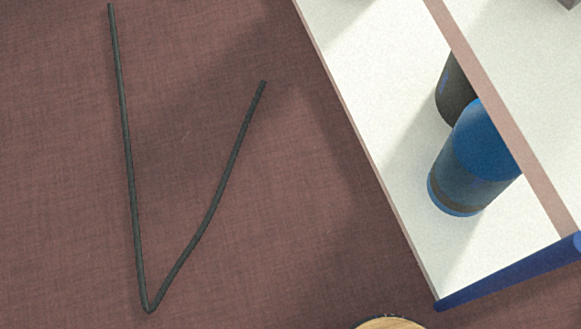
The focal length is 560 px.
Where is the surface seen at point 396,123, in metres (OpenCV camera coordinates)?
(0.091, -0.036, 0.479)

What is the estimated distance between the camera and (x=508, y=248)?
0.439m

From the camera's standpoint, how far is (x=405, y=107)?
19.03 inches

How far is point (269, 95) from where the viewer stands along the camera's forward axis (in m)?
0.513

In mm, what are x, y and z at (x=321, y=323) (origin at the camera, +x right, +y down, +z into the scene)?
(24, 127, 446)

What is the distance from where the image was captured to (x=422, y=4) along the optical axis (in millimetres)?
516

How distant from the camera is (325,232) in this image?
46.9cm

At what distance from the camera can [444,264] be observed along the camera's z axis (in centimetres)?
43.9

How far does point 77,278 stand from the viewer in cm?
47.0

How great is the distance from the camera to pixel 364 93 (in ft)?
1.608

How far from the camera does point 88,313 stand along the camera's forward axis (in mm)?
460

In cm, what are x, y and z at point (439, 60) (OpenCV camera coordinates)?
(13.4, -9.4, 49.6)

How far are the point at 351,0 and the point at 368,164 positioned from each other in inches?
6.27
